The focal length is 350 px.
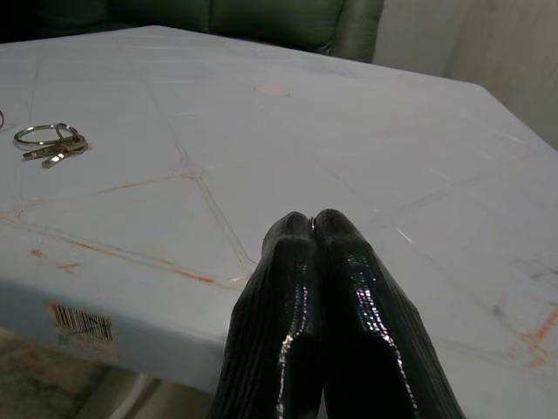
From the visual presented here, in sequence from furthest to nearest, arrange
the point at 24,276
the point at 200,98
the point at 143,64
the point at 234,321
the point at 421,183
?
the point at 143,64, the point at 200,98, the point at 421,183, the point at 24,276, the point at 234,321

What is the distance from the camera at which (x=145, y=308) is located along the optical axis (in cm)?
15.2

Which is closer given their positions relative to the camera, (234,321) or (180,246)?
(234,321)

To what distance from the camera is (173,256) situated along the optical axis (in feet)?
0.597

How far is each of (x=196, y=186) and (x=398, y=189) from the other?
0.160m

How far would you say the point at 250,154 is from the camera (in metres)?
0.300

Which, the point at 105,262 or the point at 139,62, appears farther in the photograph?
the point at 139,62

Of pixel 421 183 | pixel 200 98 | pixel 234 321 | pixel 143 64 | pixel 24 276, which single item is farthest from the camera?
pixel 143 64

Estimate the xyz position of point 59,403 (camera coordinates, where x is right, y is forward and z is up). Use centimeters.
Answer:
(-51.0, 81.6, -46.3)

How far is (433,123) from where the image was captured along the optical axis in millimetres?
475

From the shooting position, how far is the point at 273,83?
527 millimetres

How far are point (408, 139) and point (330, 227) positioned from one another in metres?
0.351

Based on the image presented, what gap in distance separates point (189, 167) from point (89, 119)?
0.398 ft

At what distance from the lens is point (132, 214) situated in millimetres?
207

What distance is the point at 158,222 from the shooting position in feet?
0.669

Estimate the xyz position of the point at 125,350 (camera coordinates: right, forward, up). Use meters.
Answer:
(-0.068, 0.154, -0.064)

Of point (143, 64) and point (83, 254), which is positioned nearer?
point (83, 254)

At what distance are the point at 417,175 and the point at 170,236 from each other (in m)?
0.226

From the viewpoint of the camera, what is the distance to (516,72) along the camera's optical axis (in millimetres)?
975

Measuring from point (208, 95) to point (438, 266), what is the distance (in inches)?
13.02

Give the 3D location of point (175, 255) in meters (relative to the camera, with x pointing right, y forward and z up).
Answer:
(-0.054, 0.183, -0.027)

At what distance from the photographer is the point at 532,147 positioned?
0.450 m

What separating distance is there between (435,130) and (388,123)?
0.063 metres
